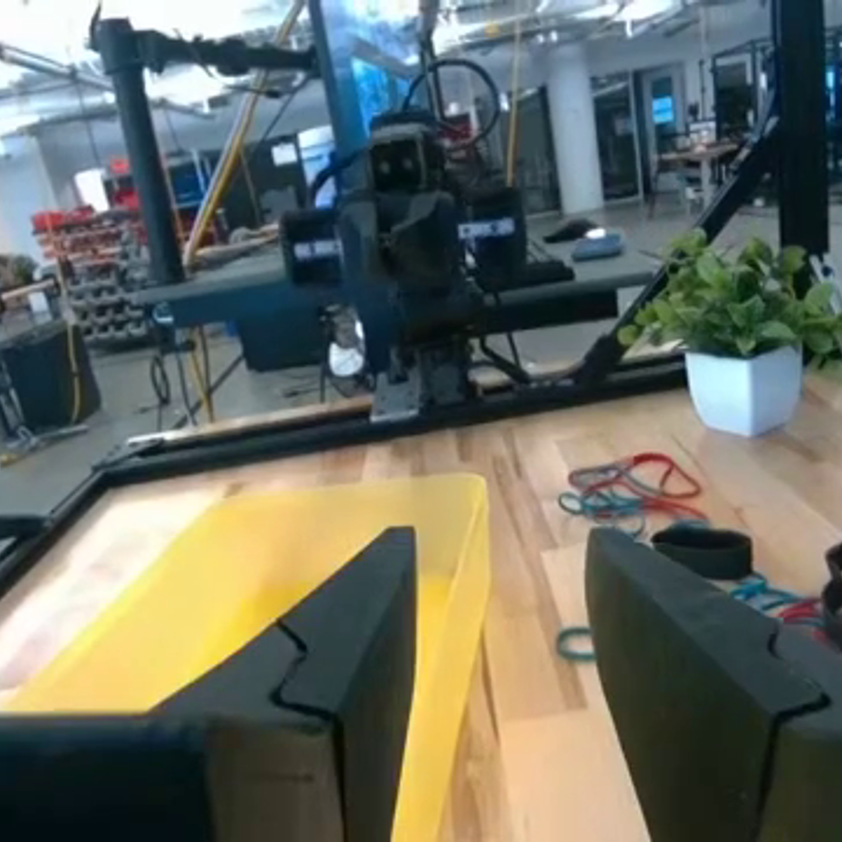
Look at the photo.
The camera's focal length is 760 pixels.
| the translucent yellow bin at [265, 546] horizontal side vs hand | Left. |
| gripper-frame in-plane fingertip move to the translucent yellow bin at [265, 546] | 10.3 centimeters to the left, 14.6 centimeters down. |
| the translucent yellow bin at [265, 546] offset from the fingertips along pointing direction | 26.9 centimeters. |
